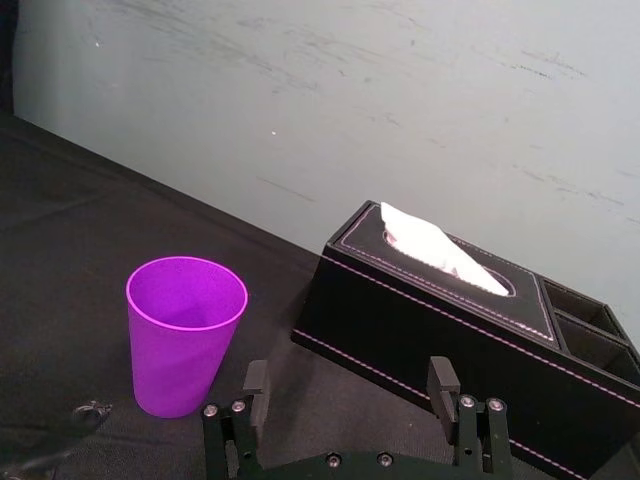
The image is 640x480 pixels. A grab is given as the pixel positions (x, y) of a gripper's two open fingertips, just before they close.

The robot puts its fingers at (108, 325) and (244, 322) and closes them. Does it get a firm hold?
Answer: Yes

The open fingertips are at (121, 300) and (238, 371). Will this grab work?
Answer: Yes

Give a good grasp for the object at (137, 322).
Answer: [[102, 319], [255, 337]]

